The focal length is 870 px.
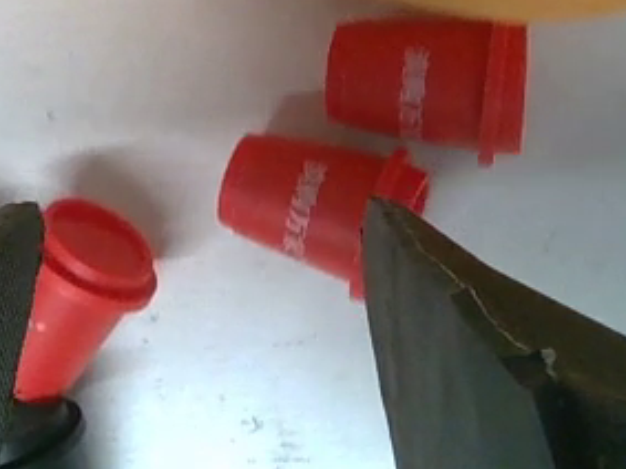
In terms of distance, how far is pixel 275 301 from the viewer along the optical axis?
0.742 ft

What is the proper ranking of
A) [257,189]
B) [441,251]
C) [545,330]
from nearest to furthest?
[545,330], [441,251], [257,189]

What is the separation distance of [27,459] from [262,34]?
117mm

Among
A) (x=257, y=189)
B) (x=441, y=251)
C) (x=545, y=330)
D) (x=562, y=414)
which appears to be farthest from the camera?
(x=257, y=189)

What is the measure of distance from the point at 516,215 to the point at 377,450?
2.69 inches

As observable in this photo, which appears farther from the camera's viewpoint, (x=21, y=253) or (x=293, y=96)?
(x=293, y=96)

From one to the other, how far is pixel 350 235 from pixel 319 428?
6.2 centimetres

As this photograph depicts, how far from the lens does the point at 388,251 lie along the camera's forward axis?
5.27 inches

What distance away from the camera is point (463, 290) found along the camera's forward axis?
106 millimetres

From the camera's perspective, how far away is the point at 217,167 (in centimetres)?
22.2

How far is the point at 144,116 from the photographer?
0.724 ft

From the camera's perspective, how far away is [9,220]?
13.2cm

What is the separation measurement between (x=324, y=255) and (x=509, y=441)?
4.51 inches

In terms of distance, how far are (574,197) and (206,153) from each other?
0.298ft

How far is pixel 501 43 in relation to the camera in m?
0.186

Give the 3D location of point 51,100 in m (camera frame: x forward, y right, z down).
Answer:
(0.221, -0.069, -0.035)

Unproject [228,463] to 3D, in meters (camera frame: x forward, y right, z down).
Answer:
(0.232, -0.022, 0.059)

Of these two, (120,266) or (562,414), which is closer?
(562,414)

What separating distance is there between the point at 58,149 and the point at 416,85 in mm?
95

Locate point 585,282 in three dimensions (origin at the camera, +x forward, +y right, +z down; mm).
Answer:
(224, 65, 11)

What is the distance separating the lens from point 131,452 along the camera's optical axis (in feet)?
0.762

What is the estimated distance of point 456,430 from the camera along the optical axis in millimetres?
102
